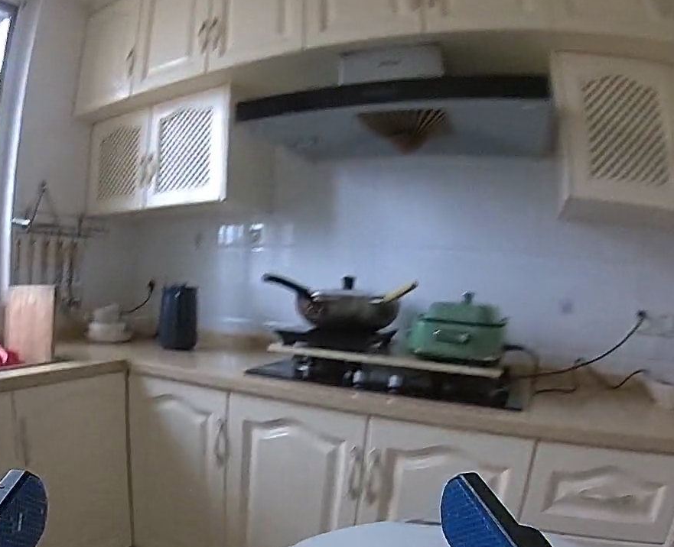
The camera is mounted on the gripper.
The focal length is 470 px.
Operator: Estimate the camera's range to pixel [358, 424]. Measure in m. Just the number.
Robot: 1.08
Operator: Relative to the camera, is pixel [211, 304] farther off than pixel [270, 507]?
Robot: Yes.
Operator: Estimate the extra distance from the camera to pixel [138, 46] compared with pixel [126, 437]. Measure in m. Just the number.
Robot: 0.34
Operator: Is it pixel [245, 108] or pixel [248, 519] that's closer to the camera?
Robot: pixel [248, 519]
